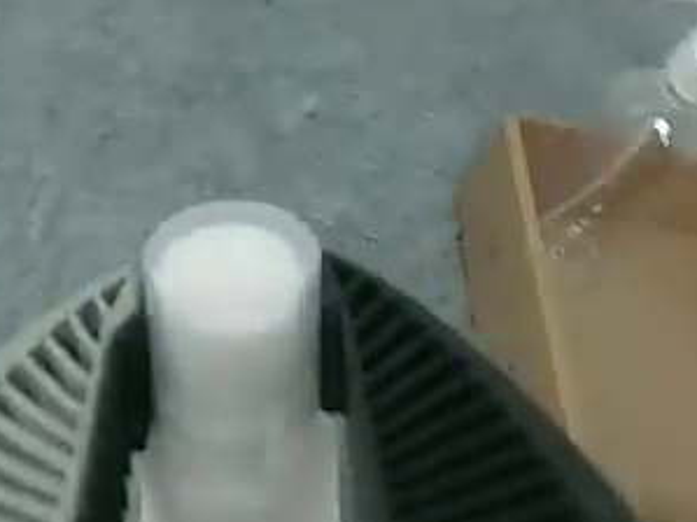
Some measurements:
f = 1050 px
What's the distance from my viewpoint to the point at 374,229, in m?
It's 0.480 m away.
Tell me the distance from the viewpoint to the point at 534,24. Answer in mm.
About 587 mm from the camera.
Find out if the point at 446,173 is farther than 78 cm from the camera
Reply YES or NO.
NO.
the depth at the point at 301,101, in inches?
20.0 in.
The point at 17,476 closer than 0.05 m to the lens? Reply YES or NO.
NO.
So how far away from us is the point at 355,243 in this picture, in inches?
Roughly 18.6 in.
